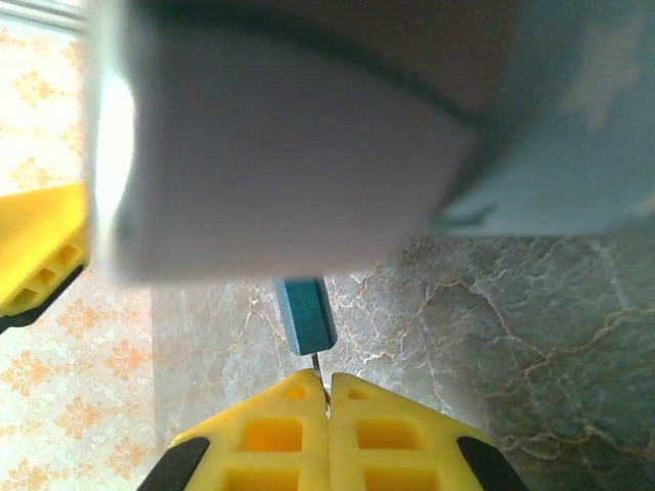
Would you say the spot at (128,419) is behind the spot at (504,447), depth-wise, from the camera's view? Answer: Yes
What's the additional depth of the spot at (46,357) compared with the spot at (55,230) in mm? Tell me briefly. Answer: Relative to the spot at (55,230), the spot at (46,357) is further back by 393 millimeters.
From where this photo was taken, how far away is the spot at (637,302) in mm? Tell me briefly. Answer: The spot at (637,302) appears at a camera distance of 63 millimeters.
